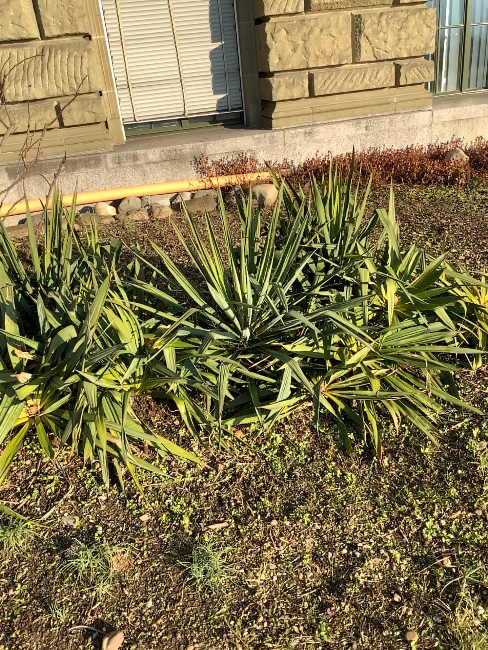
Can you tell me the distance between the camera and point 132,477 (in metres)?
1.94

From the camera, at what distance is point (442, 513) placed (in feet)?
5.87

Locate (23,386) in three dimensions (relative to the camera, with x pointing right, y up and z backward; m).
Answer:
(-0.82, -0.25, -2.00)

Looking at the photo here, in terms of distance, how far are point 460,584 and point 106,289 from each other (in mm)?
1533

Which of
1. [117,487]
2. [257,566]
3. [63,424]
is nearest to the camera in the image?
[257,566]

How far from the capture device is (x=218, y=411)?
7.19 ft

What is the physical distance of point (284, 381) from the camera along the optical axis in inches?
82.8

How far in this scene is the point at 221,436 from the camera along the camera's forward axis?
83.9 inches

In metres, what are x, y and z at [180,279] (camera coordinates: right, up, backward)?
(-0.24, 0.15, -2.07)

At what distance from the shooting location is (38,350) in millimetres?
2066

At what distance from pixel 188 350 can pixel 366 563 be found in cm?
101

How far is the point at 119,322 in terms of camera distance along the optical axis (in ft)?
6.69

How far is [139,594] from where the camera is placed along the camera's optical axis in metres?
1.55

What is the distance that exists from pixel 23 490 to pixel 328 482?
42.3 inches

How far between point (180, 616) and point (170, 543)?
247mm

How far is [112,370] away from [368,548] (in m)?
1.08

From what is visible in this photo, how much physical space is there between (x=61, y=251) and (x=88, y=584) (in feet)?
4.16

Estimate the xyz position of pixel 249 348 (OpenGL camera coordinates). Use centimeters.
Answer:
(3, -13, -235)

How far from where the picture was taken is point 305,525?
176 cm

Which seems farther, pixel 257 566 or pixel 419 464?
pixel 419 464

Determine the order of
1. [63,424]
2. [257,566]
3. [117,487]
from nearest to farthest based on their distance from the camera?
[257,566] → [117,487] → [63,424]

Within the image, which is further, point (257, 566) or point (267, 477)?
point (267, 477)
